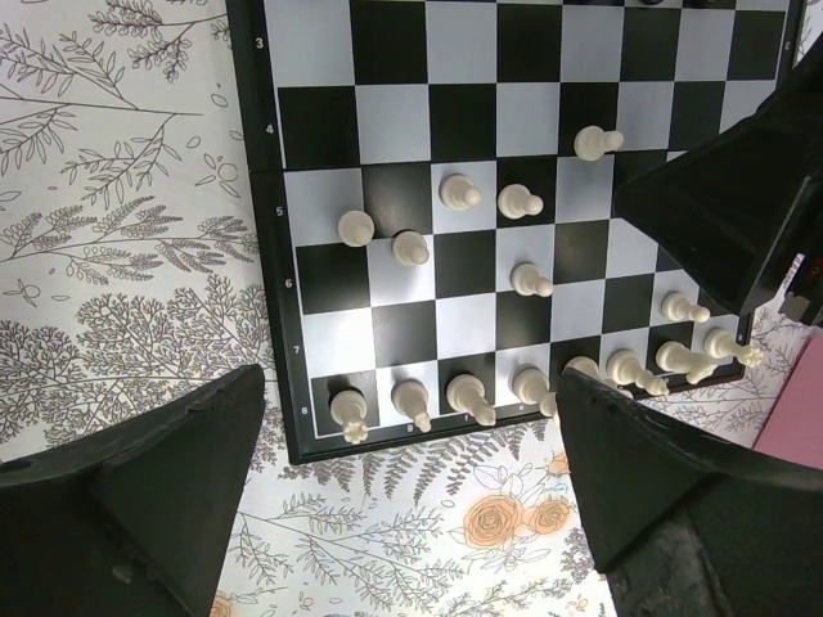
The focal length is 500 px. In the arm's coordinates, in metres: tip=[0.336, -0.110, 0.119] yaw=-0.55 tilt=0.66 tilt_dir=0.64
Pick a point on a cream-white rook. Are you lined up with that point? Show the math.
Cream-white rook: at (464, 391)
Where the gripper would land if lowered vertically: (355, 305)
Gap right in the picture: about 0.053 m
Gap up in the picture: about -0.045 m
Picture right, in the arm's axes = (cos(yaw), sin(yaw)) = (cos(-0.55), sin(-0.55)) = (0.853, -0.523)
Picture up, in the arm's axes = (-sin(yaw), cos(yaw)) = (0.523, 0.853)
Move = gap right * picture right + gap up * picture up = 0.053 * (0.853, -0.523) + (-0.045) * (0.523, 0.853) = (0.022, -0.066) m
Target = tip + move = (0.336, -0.110) + (0.022, -0.066) = (0.358, -0.176) m
Length of the move = sqrt(0.022^2 + (-0.066)^2) = 0.070 m
Lined up (within 0.02 m)? 0.070 >= 0.02, so no
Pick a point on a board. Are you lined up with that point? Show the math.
Board: at (373, 99)
Where the gripper would land if lowered vertically: (355, 305)
Gap right in the picture: about 0.009 m
Gap up in the picture: about 0.090 m
Picture right, in the arm's axes = (cos(yaw), sin(yaw)) = (cos(-0.55), sin(-0.55)) = (0.853, -0.523)
Picture up, in the arm's axes = (-sin(yaw), cos(yaw)) = (0.523, 0.853)
Move = gap right * picture right + gap up * picture up = 0.009 * (0.853, -0.523) + 0.090 * (0.523, 0.853) = (0.055, 0.072) m
Target = tip + move = (0.336, -0.110) + (0.055, 0.072) = (0.391, -0.038) m
Length of the move = sqrt(0.055^2 + 0.072^2) = 0.091 m
Lined up (within 0.02 m)? 0.091 >= 0.02, so no
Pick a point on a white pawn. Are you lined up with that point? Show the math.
White pawn: at (593, 142)
Where the gripper would land if lowered vertically: (355, 305)
Gap right in the picture: about 0.112 m
Gap up in the picture: about 0.076 m
Picture right, in the arm's axes = (cos(yaw), sin(yaw)) = (cos(-0.55), sin(-0.55)) = (0.853, -0.523)
Picture up, in the arm's axes = (-sin(yaw), cos(yaw)) = (0.523, 0.853)
Move = gap right * picture right + gap up * picture up = 0.112 * (0.853, -0.523) + 0.076 * (0.523, 0.853) = (0.135, 0.006) m
Target = tip + move = (0.336, -0.110) + (0.135, 0.006) = (0.471, -0.104) m
Length of the move = sqrt(0.135^2 + 0.006^2) = 0.135 m
Lined up (within 0.02 m)? 0.135 >= 0.02, so no
